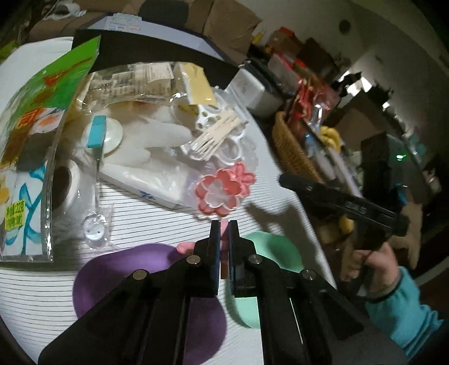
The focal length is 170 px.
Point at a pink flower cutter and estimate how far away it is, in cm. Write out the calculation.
Pixel: (224, 191)
Opposite edges: (197, 203), (255, 177)
Span in the image = √((255 − 197)² + (203 − 177)²) = 64 px
True span ≈ 7.4 cm
Distance from the camera = focal length × true span ÷ span in the image = 170 × 7.4 ÷ 64 = 19.7 cm
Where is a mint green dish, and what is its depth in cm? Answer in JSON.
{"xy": [269, 252], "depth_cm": 21.7}
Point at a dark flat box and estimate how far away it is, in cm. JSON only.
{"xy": [157, 53], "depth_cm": 21.0}
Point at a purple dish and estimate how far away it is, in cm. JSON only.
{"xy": [112, 280], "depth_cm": 10.8}
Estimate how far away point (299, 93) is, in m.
0.407
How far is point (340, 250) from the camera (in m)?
0.352
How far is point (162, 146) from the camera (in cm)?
16.2
